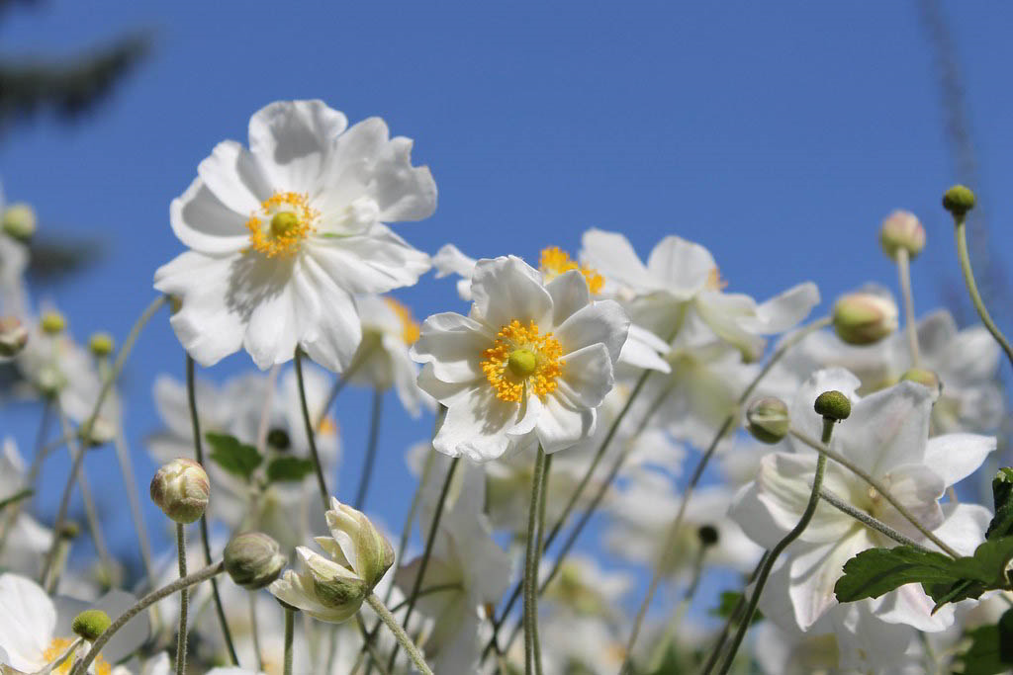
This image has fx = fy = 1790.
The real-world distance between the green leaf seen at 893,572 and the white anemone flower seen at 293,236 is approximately 20.5 cm.
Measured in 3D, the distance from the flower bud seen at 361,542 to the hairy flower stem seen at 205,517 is 11.9 cm.
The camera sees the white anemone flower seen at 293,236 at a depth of 53.0 cm.
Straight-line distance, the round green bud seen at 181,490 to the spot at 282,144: 14.9 cm.
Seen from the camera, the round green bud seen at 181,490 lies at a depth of 43.3 cm.
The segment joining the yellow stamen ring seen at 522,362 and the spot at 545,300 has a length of 1.7 cm.
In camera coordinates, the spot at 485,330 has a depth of 48.7 cm.
